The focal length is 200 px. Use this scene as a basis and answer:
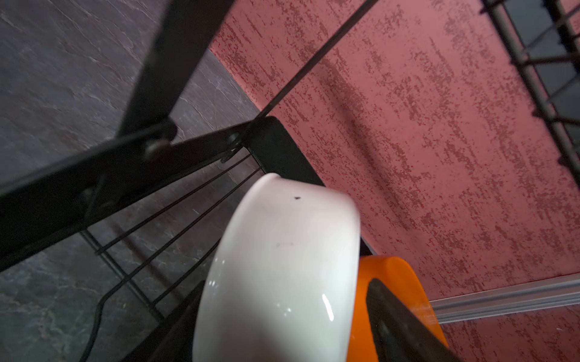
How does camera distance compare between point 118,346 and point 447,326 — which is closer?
point 118,346

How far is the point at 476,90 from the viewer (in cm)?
27.8

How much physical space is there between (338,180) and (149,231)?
1.074ft

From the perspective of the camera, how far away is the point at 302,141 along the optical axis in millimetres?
382

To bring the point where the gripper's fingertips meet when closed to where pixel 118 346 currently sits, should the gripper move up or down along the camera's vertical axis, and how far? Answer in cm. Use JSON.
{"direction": "down", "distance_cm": 3.3}

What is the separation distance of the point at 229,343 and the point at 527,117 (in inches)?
16.88

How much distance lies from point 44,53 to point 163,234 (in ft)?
0.48

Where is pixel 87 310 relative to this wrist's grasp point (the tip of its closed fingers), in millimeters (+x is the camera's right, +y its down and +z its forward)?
(-100, 14, 9)

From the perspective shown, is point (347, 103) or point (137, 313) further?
point (347, 103)

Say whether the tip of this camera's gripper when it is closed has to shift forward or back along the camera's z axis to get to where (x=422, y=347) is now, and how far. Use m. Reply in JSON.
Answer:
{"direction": "back", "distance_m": 0.037}

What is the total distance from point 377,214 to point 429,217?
0.302ft

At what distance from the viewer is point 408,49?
0.902 feet

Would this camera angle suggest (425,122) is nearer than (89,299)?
No

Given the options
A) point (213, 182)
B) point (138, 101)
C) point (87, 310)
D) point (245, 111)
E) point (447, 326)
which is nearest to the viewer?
point (138, 101)

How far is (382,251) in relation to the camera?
459mm

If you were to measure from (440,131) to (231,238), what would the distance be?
362 mm

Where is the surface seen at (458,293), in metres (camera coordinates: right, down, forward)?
(0.398, 0.256, 0.471)

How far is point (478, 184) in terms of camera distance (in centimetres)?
33.8

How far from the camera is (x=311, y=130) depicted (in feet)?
1.20

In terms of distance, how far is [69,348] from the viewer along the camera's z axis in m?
0.09

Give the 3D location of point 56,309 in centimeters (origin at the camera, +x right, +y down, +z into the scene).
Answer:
(-10.9, 6.0, 9.7)

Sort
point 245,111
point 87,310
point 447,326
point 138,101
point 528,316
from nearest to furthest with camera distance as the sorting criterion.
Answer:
point 138,101
point 87,310
point 245,111
point 528,316
point 447,326

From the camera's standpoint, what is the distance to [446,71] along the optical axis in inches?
10.86

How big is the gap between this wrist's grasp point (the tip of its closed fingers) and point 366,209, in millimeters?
362

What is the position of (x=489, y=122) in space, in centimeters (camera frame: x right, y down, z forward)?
(29.2, -7.2, 29.2)

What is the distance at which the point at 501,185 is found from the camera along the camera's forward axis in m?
0.33

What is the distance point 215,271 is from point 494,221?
1.628 ft
